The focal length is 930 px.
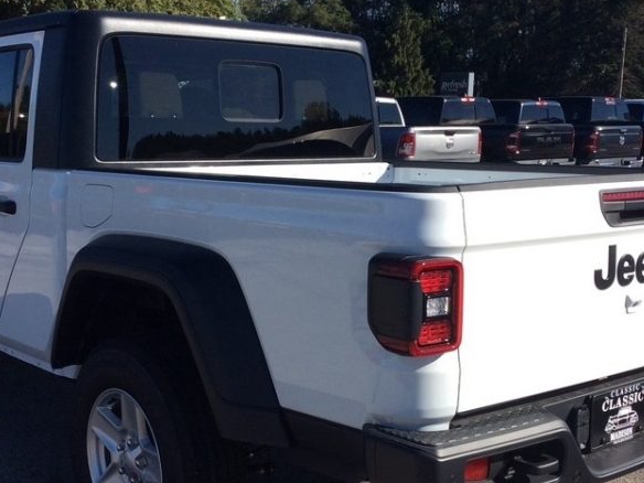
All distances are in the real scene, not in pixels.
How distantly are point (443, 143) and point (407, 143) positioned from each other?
36.0 inches

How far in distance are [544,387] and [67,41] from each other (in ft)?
7.71

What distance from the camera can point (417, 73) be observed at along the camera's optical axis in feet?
169

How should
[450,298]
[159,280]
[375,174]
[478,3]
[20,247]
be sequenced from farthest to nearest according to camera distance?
1. [478,3]
2. [375,174]
3. [20,247]
4. [159,280]
5. [450,298]

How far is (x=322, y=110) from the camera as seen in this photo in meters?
4.88

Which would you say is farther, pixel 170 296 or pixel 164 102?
pixel 164 102

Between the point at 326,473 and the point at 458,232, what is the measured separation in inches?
35.1

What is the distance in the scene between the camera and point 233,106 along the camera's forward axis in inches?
175

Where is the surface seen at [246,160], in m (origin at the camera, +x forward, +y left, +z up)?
(4.51, 0.37, 0.39)

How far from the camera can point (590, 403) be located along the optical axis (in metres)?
3.03

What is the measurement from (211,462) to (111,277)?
83 cm

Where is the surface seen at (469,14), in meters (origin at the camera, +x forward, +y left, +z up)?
(56.01, -8.76, 13.51)

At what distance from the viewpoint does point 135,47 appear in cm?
400

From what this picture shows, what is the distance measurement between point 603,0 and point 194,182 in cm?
5125

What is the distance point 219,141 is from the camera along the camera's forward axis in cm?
441

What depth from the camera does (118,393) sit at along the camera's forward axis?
11.3ft

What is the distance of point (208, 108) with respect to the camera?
14.2 ft

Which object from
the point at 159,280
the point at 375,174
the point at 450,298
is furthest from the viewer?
the point at 375,174

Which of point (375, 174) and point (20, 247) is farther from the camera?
point (375, 174)

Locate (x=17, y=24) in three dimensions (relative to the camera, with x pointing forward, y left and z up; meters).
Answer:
(4.13, 1.36, 0.97)

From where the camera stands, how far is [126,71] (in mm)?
3959

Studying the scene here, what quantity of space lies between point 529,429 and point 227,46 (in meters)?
2.47

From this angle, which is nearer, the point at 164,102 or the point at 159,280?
the point at 159,280
